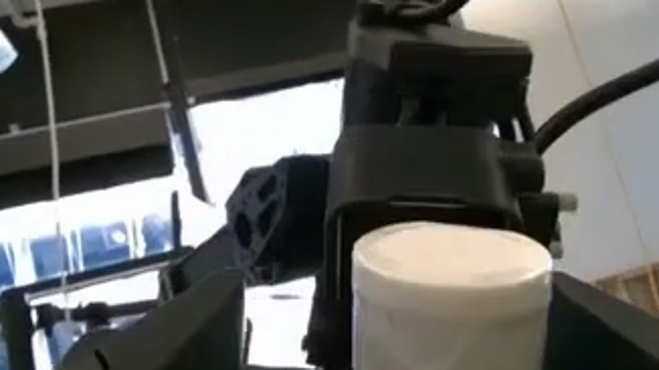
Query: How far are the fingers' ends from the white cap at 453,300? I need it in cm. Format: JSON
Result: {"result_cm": 3.6}
